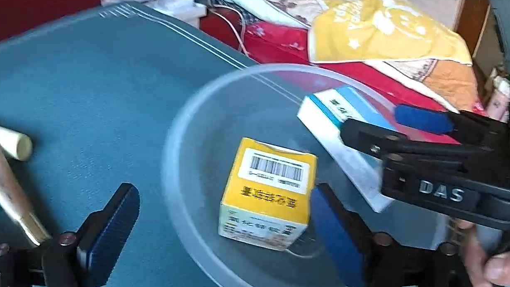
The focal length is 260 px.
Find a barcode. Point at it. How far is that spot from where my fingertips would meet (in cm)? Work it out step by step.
Where the fingertips would meet: at (220, 185), depth ≈ 13.1 cm
Barcode: at (276, 167), depth ≈ 13.0 cm
Ahead = object depth - fingertip depth = 13.0 - 13.1 = -0.1 cm
Right of the fingertips ≈ 2.9 cm
Down from the fingertips ≈ -1.0 cm
Total distance = √(ahead² + right² + down²) = √((-0.1)² + 2.9² + (-1.0)²) = 3.1 cm
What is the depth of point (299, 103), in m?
0.245
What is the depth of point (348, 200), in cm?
17.1
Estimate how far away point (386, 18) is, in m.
1.044
